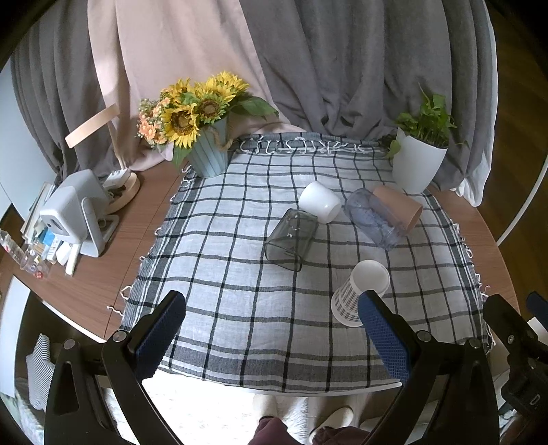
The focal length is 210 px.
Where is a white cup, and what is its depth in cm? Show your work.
Position in the image: (316, 200)
Endpoints: (303, 190), (336, 214)
Span in pixels = √((336 − 303)² + (214 − 190)²) = 41 px
True span ≈ 7.8 cm
Distance = focal length × true span ÷ span in pixels = 210 × 7.8 ÷ 41 = 40.0 cm
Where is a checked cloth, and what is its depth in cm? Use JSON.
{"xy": [259, 325], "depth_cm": 29.3}
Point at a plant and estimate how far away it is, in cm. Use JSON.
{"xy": [175, 118], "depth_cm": 34.6}
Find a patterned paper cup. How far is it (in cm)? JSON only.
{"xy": [370, 275], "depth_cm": 23.4}
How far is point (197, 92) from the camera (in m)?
0.35
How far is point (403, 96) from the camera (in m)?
0.42
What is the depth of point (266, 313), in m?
0.30
